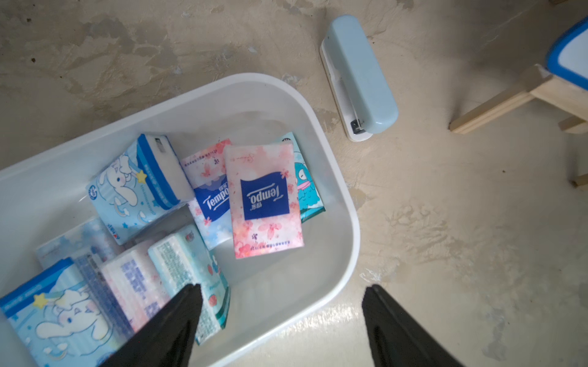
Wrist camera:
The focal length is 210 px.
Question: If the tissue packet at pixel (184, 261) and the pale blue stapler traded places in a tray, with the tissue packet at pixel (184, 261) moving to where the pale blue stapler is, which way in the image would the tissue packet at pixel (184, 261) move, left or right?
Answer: right

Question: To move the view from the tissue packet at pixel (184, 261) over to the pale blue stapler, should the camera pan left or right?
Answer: right

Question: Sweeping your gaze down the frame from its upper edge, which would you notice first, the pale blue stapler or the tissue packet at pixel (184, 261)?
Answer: the pale blue stapler

